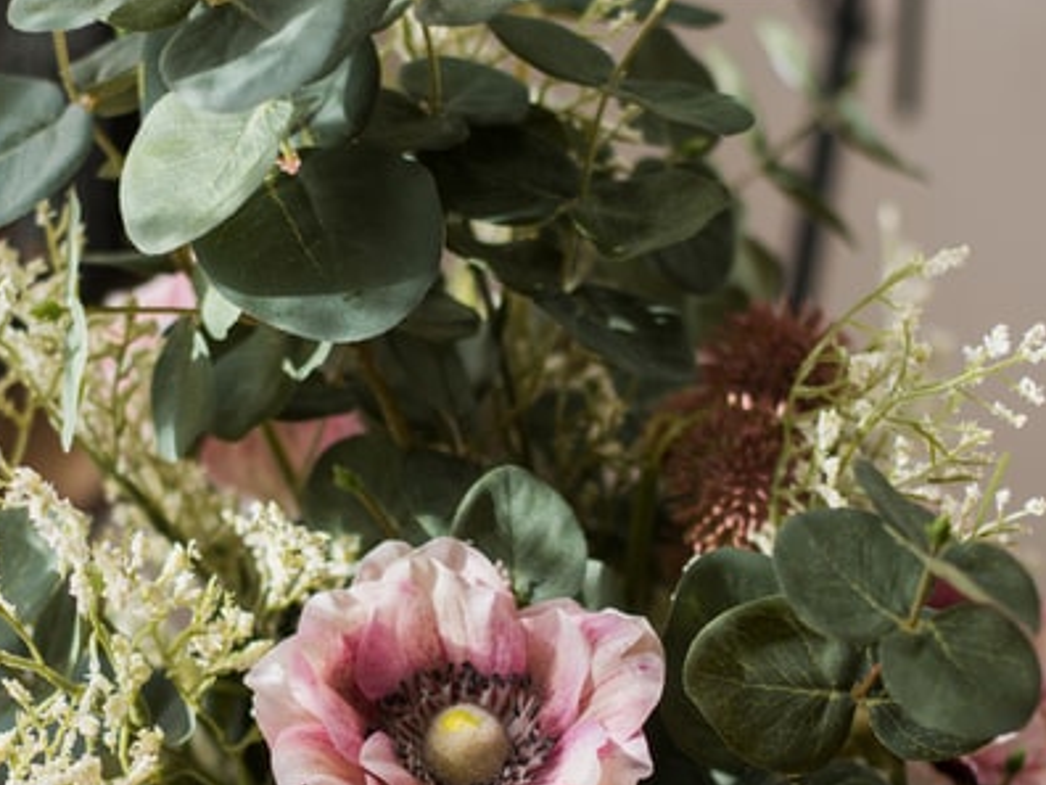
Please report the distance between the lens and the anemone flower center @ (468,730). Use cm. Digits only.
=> 80.9
